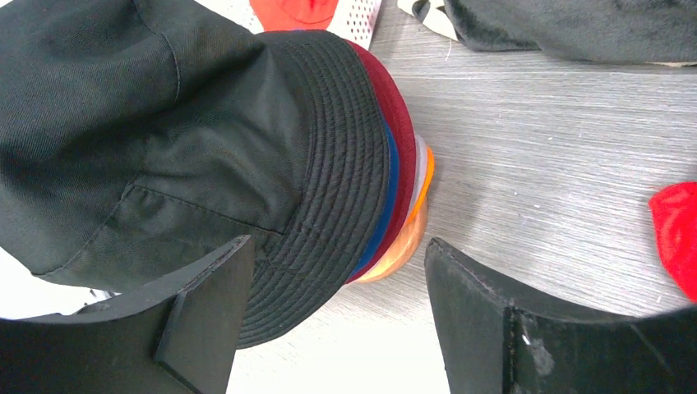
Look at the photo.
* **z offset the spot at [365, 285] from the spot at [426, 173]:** 91 mm.
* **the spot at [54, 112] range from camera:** 141 mm.
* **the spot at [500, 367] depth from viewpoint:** 78 mm.
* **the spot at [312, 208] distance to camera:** 216 mm.
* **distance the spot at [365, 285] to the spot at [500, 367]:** 314 mm.
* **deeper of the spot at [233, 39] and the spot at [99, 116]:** The spot at [233, 39].
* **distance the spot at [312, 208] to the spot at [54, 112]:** 129 mm.
